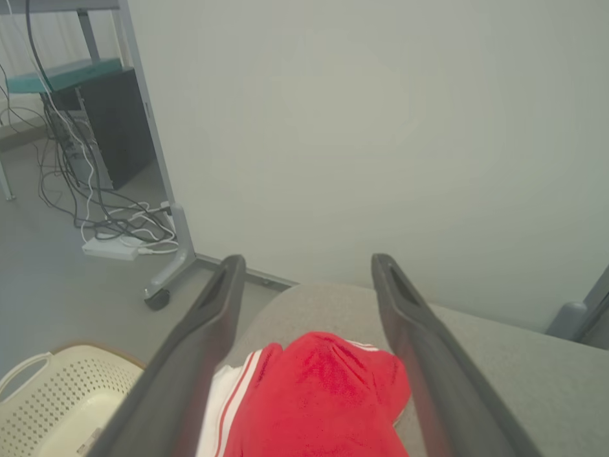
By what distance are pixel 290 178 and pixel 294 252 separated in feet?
0.661

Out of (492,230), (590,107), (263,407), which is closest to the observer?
(263,407)

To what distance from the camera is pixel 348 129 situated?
582mm

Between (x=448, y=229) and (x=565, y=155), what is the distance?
0.216 m

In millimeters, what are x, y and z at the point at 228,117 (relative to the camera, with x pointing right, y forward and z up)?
(-157, 671, 230)

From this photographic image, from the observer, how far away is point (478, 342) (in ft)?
1.166

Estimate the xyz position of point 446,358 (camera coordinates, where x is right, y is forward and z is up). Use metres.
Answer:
(0.030, 0.064, -0.027)

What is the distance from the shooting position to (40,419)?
21.82 inches

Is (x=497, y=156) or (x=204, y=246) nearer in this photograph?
(x=497, y=156)

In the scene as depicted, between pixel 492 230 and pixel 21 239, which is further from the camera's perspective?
pixel 21 239

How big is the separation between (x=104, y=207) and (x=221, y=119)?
0.929m

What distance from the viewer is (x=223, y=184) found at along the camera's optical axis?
30.51 inches

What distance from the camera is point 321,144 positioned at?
2.025ft

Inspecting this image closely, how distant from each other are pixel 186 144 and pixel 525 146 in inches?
26.78

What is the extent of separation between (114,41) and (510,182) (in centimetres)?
259.6

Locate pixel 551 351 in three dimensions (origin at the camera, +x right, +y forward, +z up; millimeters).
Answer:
(286, 344, -142)

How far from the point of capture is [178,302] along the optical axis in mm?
890

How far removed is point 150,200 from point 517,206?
1.361 meters

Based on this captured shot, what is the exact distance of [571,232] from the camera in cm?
51.2

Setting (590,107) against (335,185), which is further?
(335,185)

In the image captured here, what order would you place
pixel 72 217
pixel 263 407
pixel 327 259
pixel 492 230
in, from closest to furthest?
pixel 263 407 < pixel 492 230 < pixel 327 259 < pixel 72 217

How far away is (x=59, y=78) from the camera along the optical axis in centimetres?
108.6

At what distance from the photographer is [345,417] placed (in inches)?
9.27
